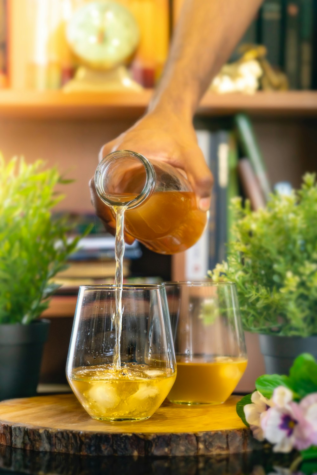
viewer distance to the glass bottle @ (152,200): 0.76 metres
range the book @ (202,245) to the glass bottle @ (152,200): 0.51 metres
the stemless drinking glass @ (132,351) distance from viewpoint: 0.70 metres
